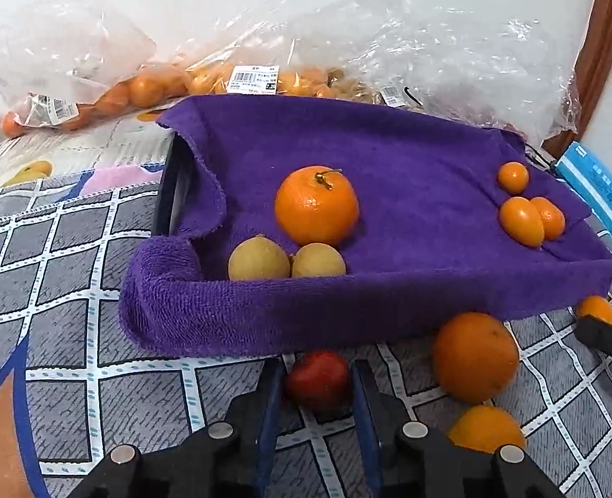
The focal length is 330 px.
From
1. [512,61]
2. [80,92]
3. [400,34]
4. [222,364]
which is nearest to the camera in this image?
[222,364]

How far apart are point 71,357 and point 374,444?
0.399 ft

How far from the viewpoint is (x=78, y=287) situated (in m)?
0.129

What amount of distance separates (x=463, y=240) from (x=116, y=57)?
0.329 metres

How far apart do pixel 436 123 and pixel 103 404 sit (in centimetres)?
34.2

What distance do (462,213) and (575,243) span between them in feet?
0.411

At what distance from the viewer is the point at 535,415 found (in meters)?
0.116

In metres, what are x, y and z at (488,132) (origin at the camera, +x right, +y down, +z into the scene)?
(0.201, -0.137, 0.306)

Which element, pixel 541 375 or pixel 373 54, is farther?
pixel 373 54

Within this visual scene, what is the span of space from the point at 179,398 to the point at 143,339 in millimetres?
26

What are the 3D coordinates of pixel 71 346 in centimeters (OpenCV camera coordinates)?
(-10.1, 3.8, 10.8)

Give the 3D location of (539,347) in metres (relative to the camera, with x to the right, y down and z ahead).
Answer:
(0.140, 0.055, 0.150)

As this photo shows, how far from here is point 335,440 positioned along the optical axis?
0.332 feet

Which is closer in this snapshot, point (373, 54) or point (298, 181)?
point (298, 181)

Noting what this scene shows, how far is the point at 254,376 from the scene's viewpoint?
117 mm

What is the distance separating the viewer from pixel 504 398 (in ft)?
0.403

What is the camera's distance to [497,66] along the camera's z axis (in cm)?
28.8

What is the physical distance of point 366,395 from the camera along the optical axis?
8.7cm

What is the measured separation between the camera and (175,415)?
10.0cm

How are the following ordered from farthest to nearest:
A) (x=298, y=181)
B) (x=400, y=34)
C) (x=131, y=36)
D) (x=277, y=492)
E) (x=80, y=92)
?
1. (x=400, y=34)
2. (x=131, y=36)
3. (x=80, y=92)
4. (x=298, y=181)
5. (x=277, y=492)

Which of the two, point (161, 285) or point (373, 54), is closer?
point (161, 285)

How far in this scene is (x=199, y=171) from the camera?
0.174 meters

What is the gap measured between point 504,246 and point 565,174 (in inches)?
11.25
